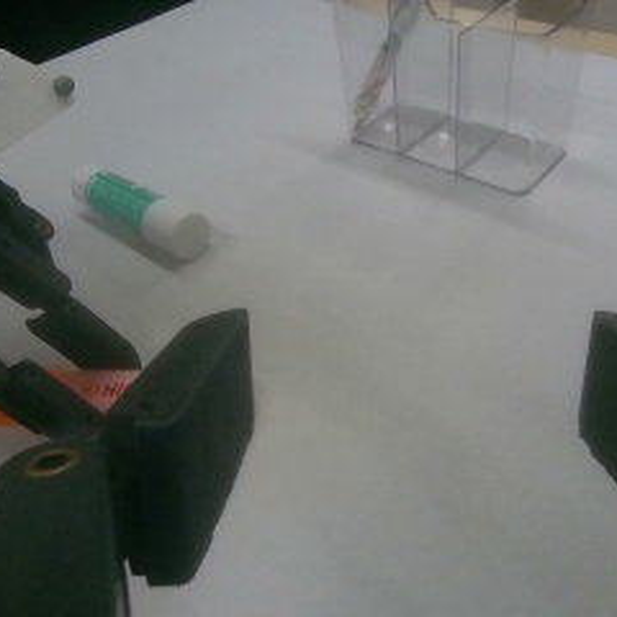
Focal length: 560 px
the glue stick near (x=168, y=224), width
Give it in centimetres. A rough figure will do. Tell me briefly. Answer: I'd say 2 cm.
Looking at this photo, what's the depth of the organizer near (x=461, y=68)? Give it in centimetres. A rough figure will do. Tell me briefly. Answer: 28 cm from the camera.
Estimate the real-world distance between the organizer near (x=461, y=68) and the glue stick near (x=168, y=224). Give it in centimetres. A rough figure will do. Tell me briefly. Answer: It comes to 17 cm.
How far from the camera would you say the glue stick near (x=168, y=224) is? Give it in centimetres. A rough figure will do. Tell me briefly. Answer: Estimated at 28 cm.
